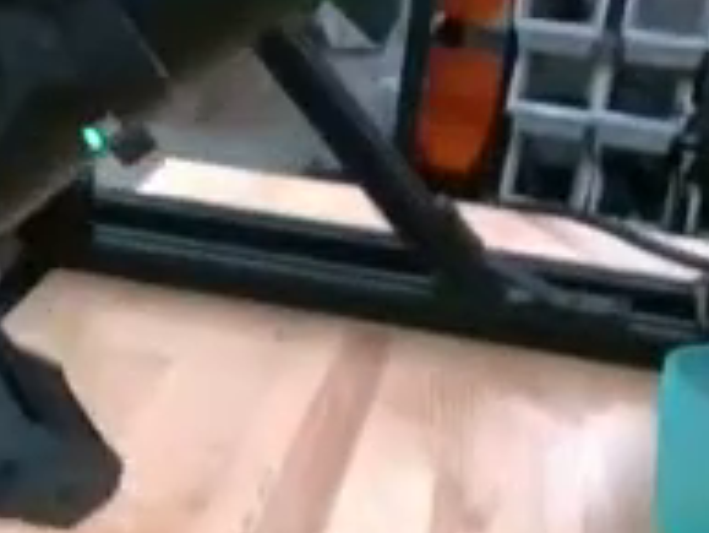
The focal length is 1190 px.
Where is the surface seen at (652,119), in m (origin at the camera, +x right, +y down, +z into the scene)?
(0.515, -0.251, 2.173)

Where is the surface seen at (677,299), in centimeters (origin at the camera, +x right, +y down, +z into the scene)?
(16.2, 1.8, 61.7)

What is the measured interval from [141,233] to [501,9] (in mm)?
2007

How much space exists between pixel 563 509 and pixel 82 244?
11.35 inches

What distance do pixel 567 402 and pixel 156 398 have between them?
18.7 cm

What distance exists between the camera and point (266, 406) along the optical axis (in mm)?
518

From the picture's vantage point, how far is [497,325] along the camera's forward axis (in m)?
0.592

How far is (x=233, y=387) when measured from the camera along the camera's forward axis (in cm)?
52.9

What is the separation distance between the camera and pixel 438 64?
2710mm

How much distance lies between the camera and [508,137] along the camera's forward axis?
2298mm

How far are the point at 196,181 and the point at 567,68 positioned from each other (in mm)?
1556

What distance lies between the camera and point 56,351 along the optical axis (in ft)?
1.782

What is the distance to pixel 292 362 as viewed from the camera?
55.6cm

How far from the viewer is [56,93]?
0.798ft

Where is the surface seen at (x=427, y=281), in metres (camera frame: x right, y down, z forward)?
(0.035, 0.009, 0.605)

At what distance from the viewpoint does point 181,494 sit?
45.0 cm
